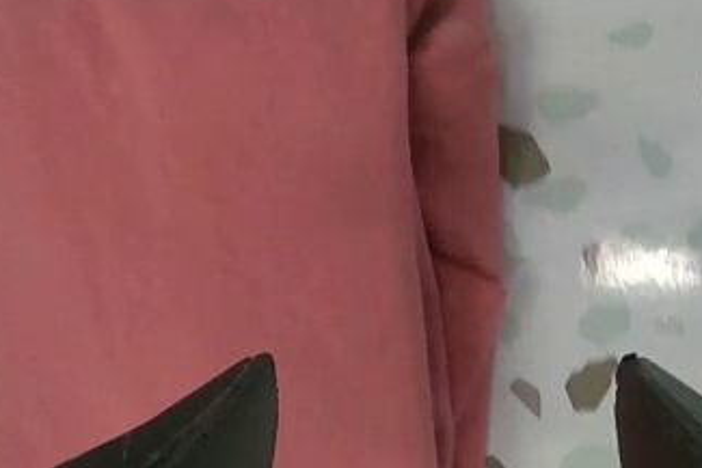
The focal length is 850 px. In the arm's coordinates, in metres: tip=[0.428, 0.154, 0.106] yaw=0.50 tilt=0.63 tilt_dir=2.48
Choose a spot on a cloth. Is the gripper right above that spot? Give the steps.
Cloth: at (68, 175)
Where the gripper would land: (541, 241)
Offset right in the picture ≈ -0.131 m
Offset up in the picture ≈ 0.017 m
Picture right, in the arm's axes = (cos(yaw), sin(yaw)) = (cos(0.50), sin(0.50)) = (0.878, 0.479)
Picture up, in the arm's axes = (-sin(yaw), cos(yaw)) = (-0.479, 0.878)
Move = offset right × picture right + offset up × picture up = -0.131 × (0.878, 0.479) + 0.017 × (-0.479, 0.878) = (-0.123, -0.048) m
Goal = tip + move = (0.428, 0.154) + (-0.123, -0.048) = (0.305, 0.106) m
Distance to move = √((-0.123)² + (-0.048)²) = 0.132 m
Lined up (within 0.02 m)? 0.132 ≥ 0.02, so no
